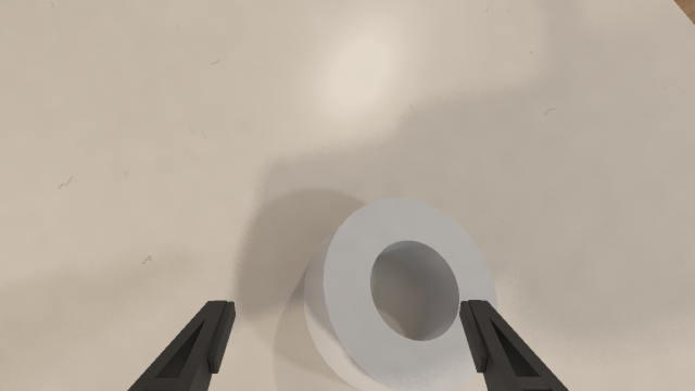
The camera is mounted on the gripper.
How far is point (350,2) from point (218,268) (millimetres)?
137

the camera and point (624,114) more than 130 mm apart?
Yes.

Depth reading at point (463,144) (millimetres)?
216

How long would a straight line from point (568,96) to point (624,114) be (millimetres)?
40

